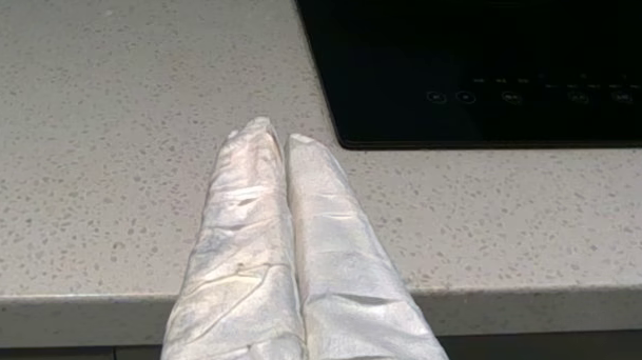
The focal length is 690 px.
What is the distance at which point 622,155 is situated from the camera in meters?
0.439

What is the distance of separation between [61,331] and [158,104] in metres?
0.155

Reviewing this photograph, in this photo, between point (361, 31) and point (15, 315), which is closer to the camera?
point (15, 315)

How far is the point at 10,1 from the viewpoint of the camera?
0.467m

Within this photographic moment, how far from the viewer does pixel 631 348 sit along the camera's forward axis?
40.4cm

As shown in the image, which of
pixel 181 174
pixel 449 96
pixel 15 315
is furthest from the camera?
pixel 449 96

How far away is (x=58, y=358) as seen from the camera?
32.5 cm

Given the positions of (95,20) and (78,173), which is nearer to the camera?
(78,173)

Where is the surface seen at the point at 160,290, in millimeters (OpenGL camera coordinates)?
(-74, -51, -307)

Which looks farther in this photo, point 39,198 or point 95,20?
point 95,20

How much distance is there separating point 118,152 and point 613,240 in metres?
0.266

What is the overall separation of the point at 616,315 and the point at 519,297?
0.059 m

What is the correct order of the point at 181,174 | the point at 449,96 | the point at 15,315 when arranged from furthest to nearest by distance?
the point at 449,96, the point at 181,174, the point at 15,315

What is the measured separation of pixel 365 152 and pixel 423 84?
79mm

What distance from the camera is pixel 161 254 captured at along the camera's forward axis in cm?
32.2

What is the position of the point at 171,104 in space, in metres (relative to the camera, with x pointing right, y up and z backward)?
(-0.091, 0.046, -0.408)

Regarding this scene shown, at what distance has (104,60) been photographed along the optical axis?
16.99 inches

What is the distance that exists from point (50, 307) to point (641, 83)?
1.331 ft

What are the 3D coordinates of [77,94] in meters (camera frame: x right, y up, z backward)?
(-0.148, 0.053, -0.402)

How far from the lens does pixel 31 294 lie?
11.56 inches

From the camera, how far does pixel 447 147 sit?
0.418 m

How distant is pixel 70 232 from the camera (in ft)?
1.058

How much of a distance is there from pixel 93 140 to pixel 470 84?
0.798 ft
